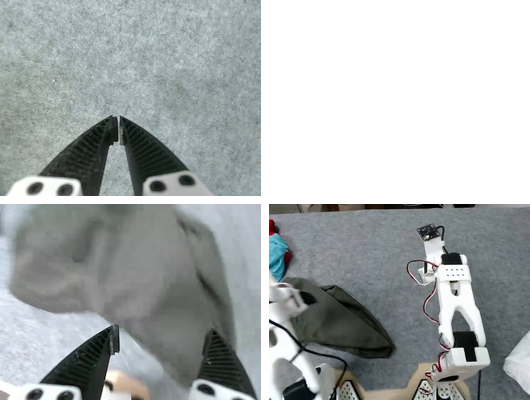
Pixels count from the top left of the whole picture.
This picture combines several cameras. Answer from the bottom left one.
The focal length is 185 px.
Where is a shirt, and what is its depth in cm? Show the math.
Location: (134, 278)
Endpoints: (28, 215), (233, 325)
Size in pixels = √((233 - 28)² + (325 - 215)²) = 233 px
Real size ≈ 29.7 cm
Depth = focal length × real size / size in pixels = 185 × 29.7 / 233 = 23.6 cm
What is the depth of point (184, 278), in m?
0.239
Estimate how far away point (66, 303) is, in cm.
24.6
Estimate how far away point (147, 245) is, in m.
0.233
